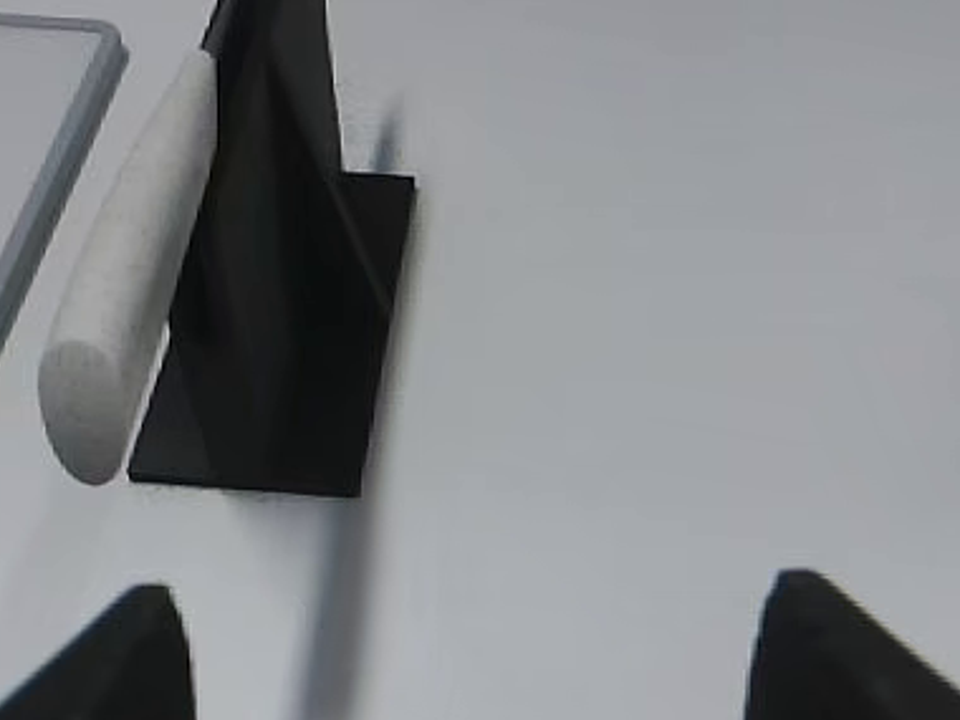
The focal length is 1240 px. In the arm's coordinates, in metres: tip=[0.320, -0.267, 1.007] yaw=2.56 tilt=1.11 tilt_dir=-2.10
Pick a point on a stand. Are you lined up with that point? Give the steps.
Stand: at (286, 241)
Spot straight below the gripper: below the image
Offset right in the image ~ -0.073 m
Offset up in the image ~ 0.244 m
Image right, in the arm's axes = (cos(yaw), sin(yaw)) = (cos(2.56), sin(2.56)) = (-0.836, 0.549)
Image up, in the arm's axes = (-sin(yaw), cos(yaw)) = (-0.549, -0.836)
Move = offset right * image right + offset up * image up = -0.073 * (-0.836, 0.549) + 0.244 * (-0.549, -0.836) = (-0.073, -0.244) m
Target = tip + move = (0.320, -0.267) + (-0.073, -0.244) = (0.247, -0.511) m
Length of the move = sqrt((-0.073)**2 + (-0.244)**2) = 0.255 m
Lined up (within 0.02 m)? 0.255 >= 0.02, so no
